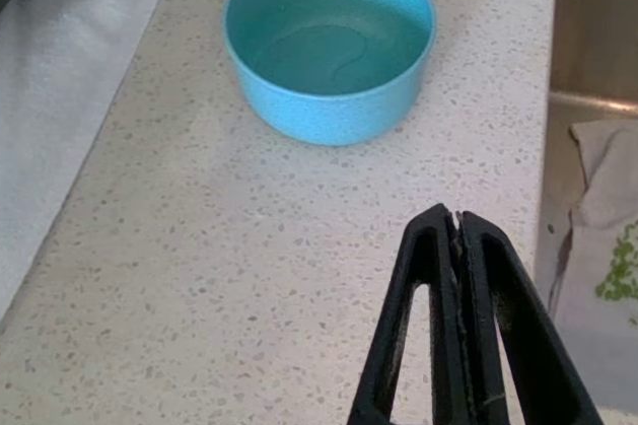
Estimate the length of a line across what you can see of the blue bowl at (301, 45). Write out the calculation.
Actual size ≈ 11.1 cm
Edge pixels: (227, 45), (430, 45)
Size in pixels = 430 − 227 = 203 px
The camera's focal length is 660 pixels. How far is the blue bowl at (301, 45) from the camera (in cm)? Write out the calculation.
Distance = focal length × actual size / size in pixels = 660 × 11.1 / 203 = 36.1 cm
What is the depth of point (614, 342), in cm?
55.5
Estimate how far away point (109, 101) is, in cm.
38.1
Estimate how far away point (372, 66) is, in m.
0.392
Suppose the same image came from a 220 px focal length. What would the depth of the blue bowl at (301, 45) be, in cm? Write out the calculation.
Distance = focal length × actual size / size in pixels = 220 × 11.1 / 203 = 12.0 cm
